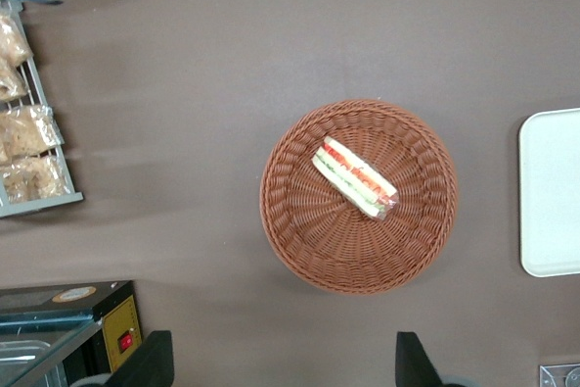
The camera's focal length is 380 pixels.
Relative to where the gripper currently aims, the sandwich near [354, 178] lies 0.067 metres to the right and 0.043 metres up.
Measured along the approach axis, the fingertips are short of the basket near [294, 245] by 0.437 metres.
